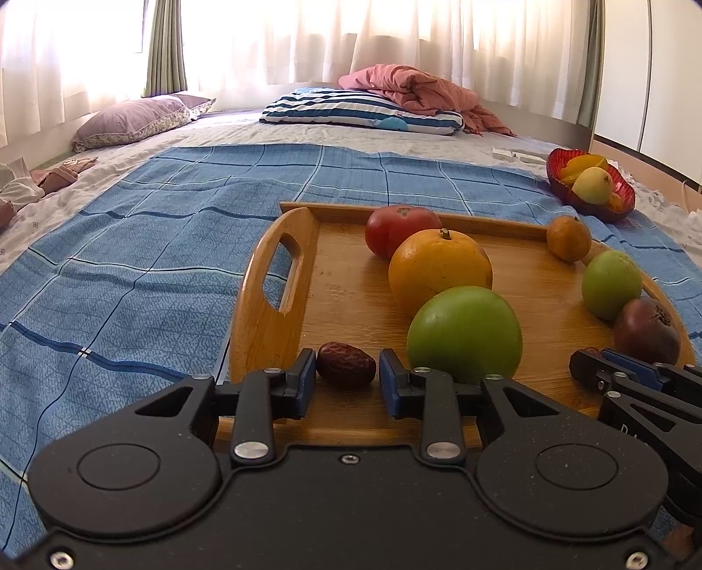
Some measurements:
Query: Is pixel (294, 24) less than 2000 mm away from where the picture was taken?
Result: Yep.
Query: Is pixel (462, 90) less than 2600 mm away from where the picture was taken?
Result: Yep.
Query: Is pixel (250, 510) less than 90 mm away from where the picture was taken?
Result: Yep.
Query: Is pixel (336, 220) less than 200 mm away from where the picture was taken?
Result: Nope.
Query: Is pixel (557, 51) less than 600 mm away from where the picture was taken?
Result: Nope.
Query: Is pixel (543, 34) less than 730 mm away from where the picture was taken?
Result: Nope.
